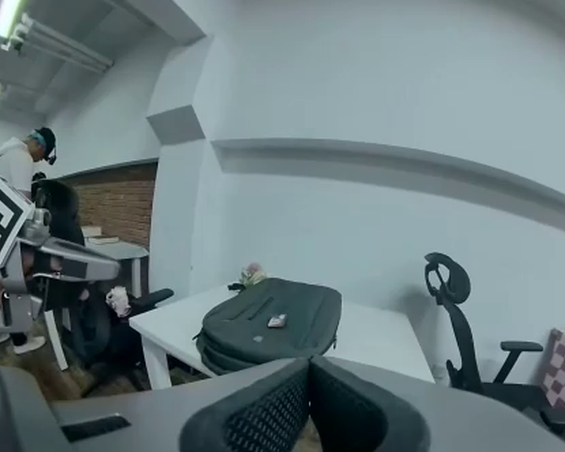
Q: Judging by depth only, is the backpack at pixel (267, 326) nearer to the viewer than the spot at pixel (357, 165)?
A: Yes.
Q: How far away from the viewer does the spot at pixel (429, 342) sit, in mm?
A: 902 millimetres or so.
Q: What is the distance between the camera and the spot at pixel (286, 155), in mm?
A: Approximately 1243 millimetres.
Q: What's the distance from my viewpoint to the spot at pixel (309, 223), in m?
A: Looks like 1.180 metres.
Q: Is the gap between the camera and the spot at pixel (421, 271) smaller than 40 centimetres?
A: No.
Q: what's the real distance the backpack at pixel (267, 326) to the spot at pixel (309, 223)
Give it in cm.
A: 75.2 centimetres
